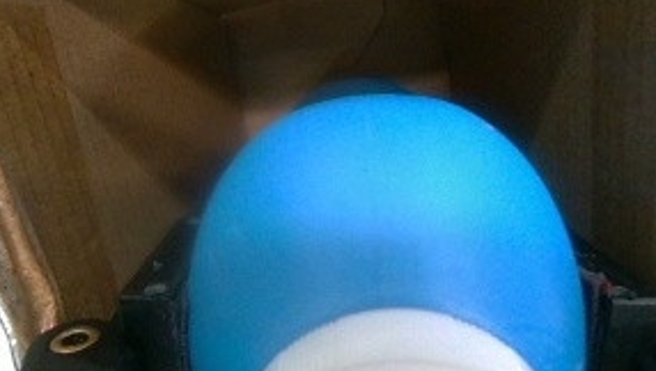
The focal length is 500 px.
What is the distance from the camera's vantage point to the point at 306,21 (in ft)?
0.74

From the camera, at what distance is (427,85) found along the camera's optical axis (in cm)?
22.9

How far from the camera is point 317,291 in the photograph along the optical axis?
6.8cm

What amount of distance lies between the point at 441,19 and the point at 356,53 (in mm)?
39

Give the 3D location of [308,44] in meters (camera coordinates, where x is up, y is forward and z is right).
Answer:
(0.063, 0.227, -0.009)

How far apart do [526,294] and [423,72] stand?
17.1 centimetres

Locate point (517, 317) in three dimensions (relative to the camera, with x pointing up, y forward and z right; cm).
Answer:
(-1.9, 7.0, 2.7)

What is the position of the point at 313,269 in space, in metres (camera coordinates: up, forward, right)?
(-0.012, 0.068, -0.002)

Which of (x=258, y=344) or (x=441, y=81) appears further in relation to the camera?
(x=441, y=81)

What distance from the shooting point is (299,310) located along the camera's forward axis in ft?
0.22

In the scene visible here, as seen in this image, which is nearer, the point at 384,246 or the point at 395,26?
the point at 384,246

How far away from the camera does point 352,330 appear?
0.196ft

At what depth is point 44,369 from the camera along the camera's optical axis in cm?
6.1

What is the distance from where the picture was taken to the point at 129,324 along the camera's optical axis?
7.2 cm

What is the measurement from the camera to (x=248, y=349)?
2.76 inches

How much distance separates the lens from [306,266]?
0.225ft

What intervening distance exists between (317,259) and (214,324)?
0.063 feet

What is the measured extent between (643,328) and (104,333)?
0.08 meters

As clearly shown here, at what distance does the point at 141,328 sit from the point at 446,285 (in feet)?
0.15
